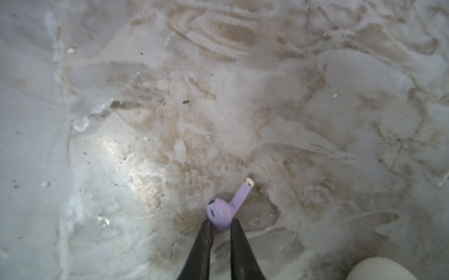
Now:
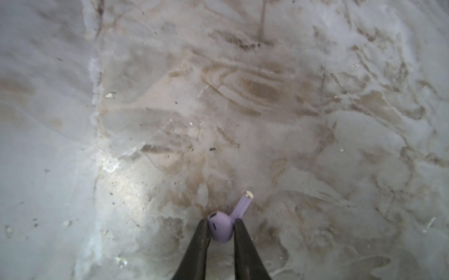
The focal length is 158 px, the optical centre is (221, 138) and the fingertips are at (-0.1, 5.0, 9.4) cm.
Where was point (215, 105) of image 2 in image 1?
[184, 53]
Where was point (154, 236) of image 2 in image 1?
[133, 195]
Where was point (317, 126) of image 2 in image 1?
[304, 70]
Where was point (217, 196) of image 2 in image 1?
[196, 152]
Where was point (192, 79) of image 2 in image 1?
[156, 26]
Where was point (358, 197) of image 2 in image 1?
[358, 148]
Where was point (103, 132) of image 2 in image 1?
[69, 90]
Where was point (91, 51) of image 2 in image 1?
[46, 3]
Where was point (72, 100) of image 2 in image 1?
[33, 58]
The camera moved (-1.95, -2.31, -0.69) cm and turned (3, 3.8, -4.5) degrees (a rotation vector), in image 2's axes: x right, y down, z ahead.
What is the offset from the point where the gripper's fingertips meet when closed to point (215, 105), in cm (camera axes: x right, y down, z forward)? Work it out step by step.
Same point in image 1: (184, 53)
Lens distortion: small
With the camera's turn undone = (184, 53) rotated by (-3, -3.8, 4.5) degrees = (180, 59)
Parallax in y = 59 - 105 = -46 px
Pixels from centre = 59 - 138 = -79 px
Depth = (focal length * move down - pixels from centre * move ahead) / parallax = (158 * (-2.31) - (-79) * (-0.69)) / (-46) = (-364.98 - 54.51) / (-46) = -419.49 / (-46) = 9.1 cm
Right of the camera = (x - centre x) * depth / focal length = (215 - 221) * 9.1 / 158 = -0.3 cm
Down from the camera = (y - centre y) * depth / focal length = (105 - 138) * 9.1 / 158 = -1.9 cm
From the fingertips = (right, down, depth) - fingertips = (-0.3, -1.9, 9.1) - (-0.1, 5.0, 9.4) = (-0.2, -6.9, -0.3) cm
Between the fingers? no
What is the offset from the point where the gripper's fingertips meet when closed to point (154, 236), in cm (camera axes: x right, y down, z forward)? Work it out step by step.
Same point in image 1: (133, 195)
Lens distortion: small
With the camera's turn undone = (133, 195) rotated by (-3, -3.8, 4.5) degrees = (112, 199)
Parallax in x = 112 - 154 = -42 px
Pixels from centre = 112 - 221 = -109 px
Depth = (focal length * move right - pixels from centre * move ahead) / parallax = (158 * (-1.95) - (-109) * (-0.69)) / (-42) = (-308.1 - 75.21) / (-42) = -383.31 / (-42) = 9.1 cm
Right of the camera: about -3.9 cm
Down from the camera: about 5.3 cm
From the fingertips = (right, down, depth) - fingertips = (-3.9, 5.3, 9.1) - (-0.1, 5.0, 9.4) = (-3.8, 0.3, -0.3) cm
Between the fingers? maybe
